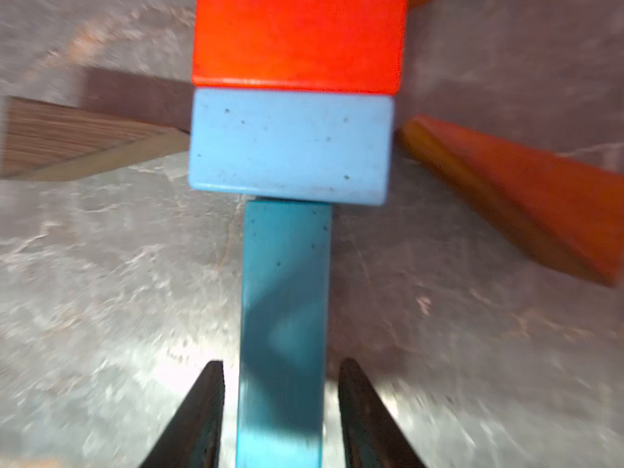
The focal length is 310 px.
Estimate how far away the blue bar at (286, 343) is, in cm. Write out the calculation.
Physical size ≈ 2.8 cm
Opposite edges: (240, 342), (325, 345)
Apparent size = sqrt((325 - 240)^2 + (345 - 342)^2) = 85 px
Depth = focal length * physical size / apparent size = 310 * 2.8 / 85 = 10.2 cm
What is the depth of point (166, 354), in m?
0.126
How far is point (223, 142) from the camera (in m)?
0.092
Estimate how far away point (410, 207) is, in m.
0.112
